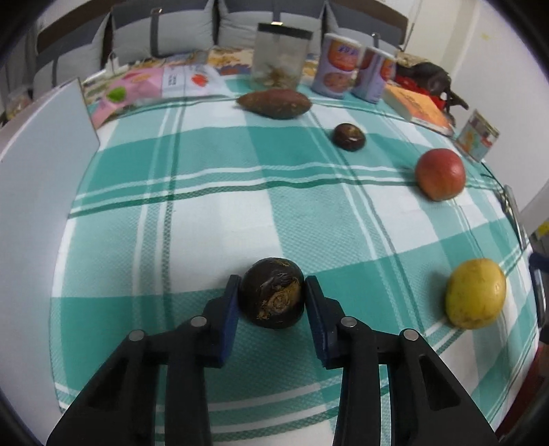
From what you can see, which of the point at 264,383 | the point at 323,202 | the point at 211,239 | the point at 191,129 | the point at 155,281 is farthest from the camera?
the point at 191,129

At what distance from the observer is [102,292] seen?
10.7 centimetres

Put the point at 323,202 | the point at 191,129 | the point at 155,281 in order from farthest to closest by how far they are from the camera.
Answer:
the point at 191,129 → the point at 323,202 → the point at 155,281

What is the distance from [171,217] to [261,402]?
0.459 feet

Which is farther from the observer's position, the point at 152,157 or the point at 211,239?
the point at 152,157

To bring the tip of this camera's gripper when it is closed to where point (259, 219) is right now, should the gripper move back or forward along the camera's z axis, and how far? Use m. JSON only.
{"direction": "forward", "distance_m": 0.025}

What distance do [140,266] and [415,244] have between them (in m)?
0.228

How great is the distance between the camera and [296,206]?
16.7 centimetres

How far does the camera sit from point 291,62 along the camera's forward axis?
9.91 inches

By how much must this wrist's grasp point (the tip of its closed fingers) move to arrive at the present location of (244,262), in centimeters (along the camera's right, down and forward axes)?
(-1.8, -1.1, 0.6)

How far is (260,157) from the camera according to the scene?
0.634 ft

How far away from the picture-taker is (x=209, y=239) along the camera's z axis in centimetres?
14.2

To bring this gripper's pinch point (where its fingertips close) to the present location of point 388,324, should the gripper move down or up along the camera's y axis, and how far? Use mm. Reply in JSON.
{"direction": "down", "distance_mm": 35}

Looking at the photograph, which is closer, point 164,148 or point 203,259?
point 203,259

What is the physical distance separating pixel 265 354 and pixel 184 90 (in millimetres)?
315

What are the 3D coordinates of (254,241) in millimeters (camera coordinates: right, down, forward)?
(-12, 10, 145)

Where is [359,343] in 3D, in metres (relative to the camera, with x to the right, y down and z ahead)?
(0.031, 0.042, 0.063)

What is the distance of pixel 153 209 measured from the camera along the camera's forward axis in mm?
149

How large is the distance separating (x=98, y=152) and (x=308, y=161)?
0.246 metres

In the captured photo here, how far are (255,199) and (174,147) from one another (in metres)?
0.107

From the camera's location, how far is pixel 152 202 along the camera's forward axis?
0.152 metres

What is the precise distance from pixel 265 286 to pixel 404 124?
0.415 meters

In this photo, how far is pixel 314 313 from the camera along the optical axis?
0.089 m

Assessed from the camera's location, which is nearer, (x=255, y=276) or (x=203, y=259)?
(x=255, y=276)

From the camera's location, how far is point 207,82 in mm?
247

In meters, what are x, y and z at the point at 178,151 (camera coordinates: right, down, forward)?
(-0.094, -0.076, 0.187)

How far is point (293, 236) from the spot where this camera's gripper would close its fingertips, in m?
0.038
